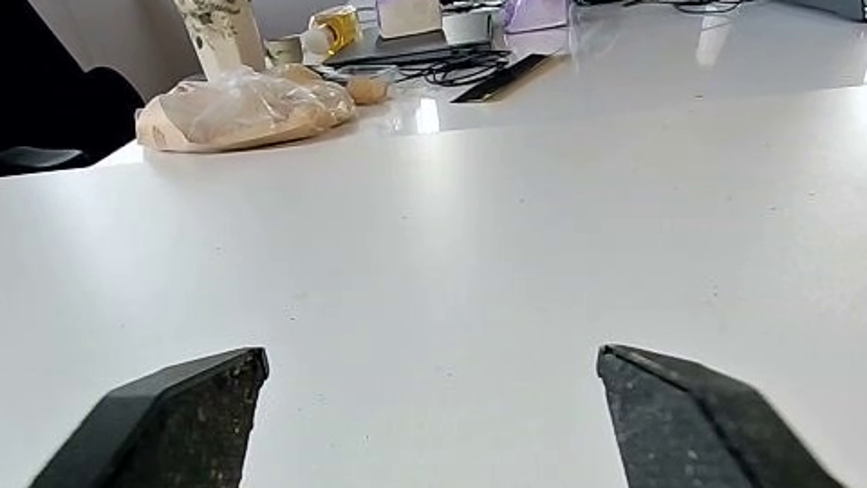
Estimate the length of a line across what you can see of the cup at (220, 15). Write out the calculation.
True span ≈ 7.4 cm
Endpoints: (185, 24), (252, 8)
Span in pixels = sqrt((252 - 185)^2 + (24 - 8)^2) = 69 px
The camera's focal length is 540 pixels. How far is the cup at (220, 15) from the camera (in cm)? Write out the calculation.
Distance = focal length * true span / span in pixels = 540 * 7.4 / 69 = 57.9 cm
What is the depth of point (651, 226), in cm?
31.1
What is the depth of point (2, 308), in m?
0.32
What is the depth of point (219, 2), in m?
0.59
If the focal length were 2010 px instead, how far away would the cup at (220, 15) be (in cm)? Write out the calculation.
Distance = focal length * true span / span in pixels = 2010 * 7.4 / 69 = 215.6 cm
